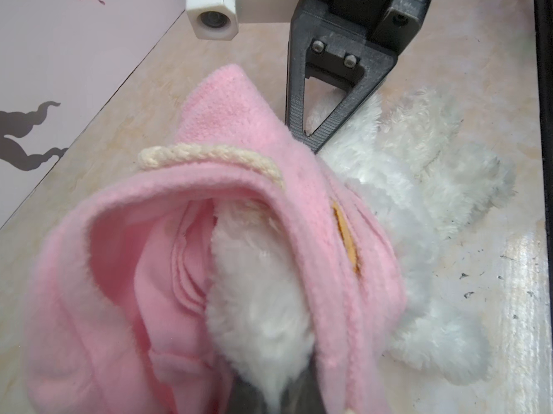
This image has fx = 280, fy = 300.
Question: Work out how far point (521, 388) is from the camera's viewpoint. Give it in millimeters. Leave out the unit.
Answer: 205

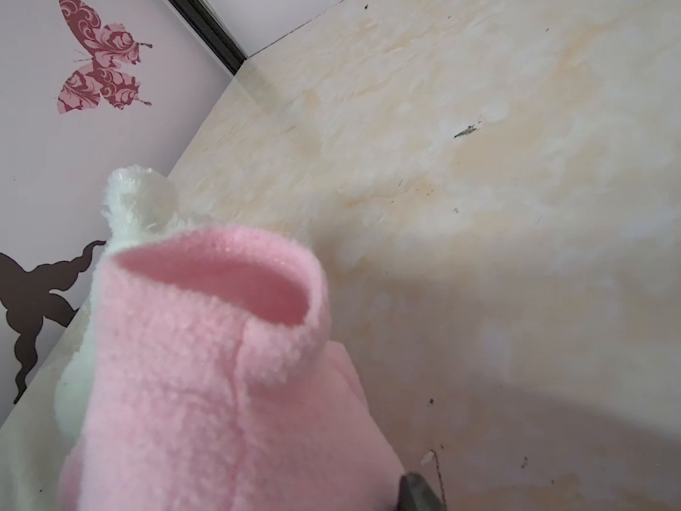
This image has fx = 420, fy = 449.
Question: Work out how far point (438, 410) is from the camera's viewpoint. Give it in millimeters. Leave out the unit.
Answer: 177

